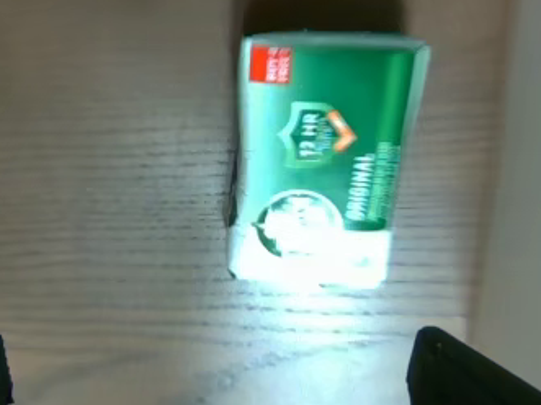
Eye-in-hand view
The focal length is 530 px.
what's the in-plane offset to the green Colgate toothpaste tube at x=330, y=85 from the tool tip's line
Use centimetres.
Right 4.2 cm, up 2.4 cm.

Given the gripper's current pointing direction, how far ahead of the fingertips is the green Colgate toothpaste tube in centimetres?
8.6 cm.

